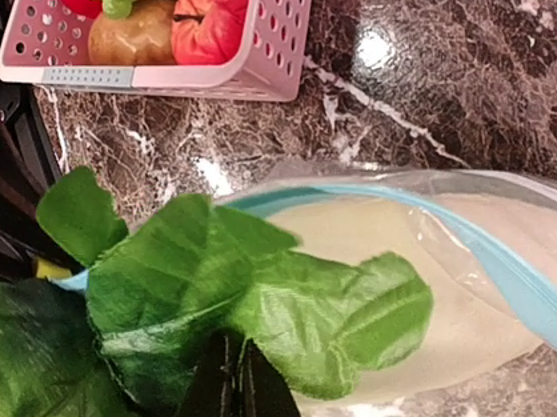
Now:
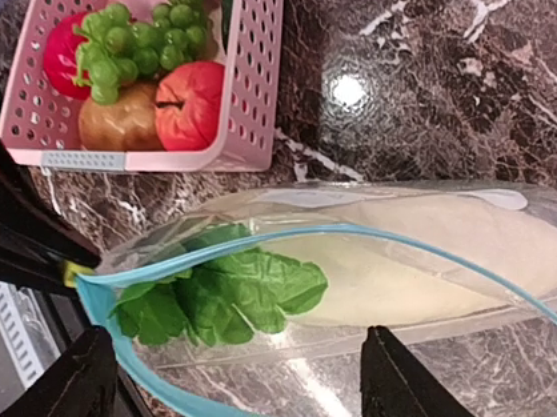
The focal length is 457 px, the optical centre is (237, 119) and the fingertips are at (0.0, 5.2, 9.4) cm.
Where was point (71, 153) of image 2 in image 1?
[75, 69]
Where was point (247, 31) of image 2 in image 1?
out of view
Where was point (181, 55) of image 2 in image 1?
out of view
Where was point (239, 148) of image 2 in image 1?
[263, 69]
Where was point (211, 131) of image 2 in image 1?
[232, 45]
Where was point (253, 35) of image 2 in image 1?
out of view
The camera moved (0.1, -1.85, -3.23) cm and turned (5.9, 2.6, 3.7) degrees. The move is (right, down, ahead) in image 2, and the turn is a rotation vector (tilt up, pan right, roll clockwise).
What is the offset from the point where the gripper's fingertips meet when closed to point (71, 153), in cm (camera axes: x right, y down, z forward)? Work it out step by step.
In image 1: (75, 69)
Lens distortion: too large to triangulate
Estimated depth ≈ 28.0 cm
Right of the camera ≈ -10.6 cm
Down from the camera ≈ 2.2 cm
Offset = (right, down, depth) − fingertips = (-10.6, 2.2, 28.0) − (0.0, 5.2, 9.4) = (-10.6, -3.0, 18.6) cm
Between the fingers? no
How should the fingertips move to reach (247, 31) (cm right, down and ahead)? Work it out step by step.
In image 1: out of view, so can't triangulate
Estimated depth ≈ 26.9 cm
Right of the camera = (x − centre x) × depth ÷ focal length = (247 − 237) × 26.9 ÷ 457 = 0.6 cm
Down from the camera = (y − centre y) × depth ÷ focal length = (31 − 119) × 26.9 ÷ 457 = -5.2 cm
Offset = (right, down, depth) − fingertips = (0.6, -5.2, 26.9) − (0.0, 5.2, 9.4) = (0.6, -10.4, 17.5) cm
Between the fingers? no
